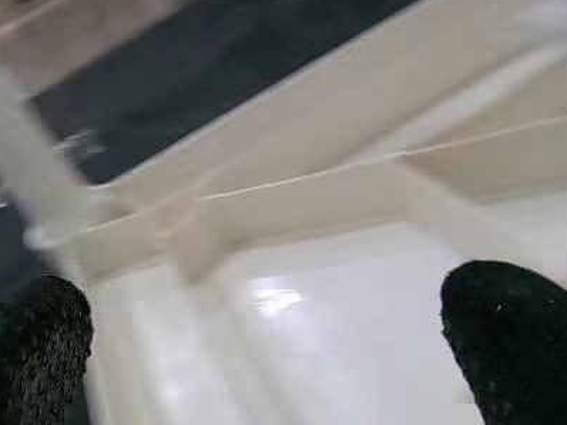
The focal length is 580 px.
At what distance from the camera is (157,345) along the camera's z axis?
0.27 metres

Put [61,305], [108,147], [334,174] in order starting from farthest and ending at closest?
[108,147]
[334,174]
[61,305]

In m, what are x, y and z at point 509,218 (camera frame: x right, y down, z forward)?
(0.095, 0.003, 0.254)

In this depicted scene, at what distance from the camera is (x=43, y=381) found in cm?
7.7

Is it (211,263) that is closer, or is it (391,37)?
(211,263)

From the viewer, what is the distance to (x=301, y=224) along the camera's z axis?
11.91 inches

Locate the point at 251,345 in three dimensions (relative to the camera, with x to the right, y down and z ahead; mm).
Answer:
(-15, 60, 256)

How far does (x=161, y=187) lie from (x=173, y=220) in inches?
1.64

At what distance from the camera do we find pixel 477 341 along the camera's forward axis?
0.09 m

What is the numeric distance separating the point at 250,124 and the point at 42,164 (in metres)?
0.13

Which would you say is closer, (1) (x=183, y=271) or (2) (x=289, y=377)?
(2) (x=289, y=377)

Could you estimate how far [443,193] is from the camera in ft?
0.83

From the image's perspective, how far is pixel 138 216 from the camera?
32.3cm

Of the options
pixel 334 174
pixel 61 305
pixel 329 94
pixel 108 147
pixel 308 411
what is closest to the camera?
pixel 61 305

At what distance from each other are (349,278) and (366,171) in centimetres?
5.3

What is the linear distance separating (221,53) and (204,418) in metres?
0.38

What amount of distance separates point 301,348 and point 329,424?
0.04 meters

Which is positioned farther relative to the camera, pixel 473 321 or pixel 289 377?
pixel 289 377

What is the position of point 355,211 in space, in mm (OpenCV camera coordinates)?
(35, 0, 292)

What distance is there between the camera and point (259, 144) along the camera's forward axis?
33.0 cm

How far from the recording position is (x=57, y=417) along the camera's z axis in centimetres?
8.4

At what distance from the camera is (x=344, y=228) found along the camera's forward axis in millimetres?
295

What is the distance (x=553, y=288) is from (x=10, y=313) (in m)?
0.08
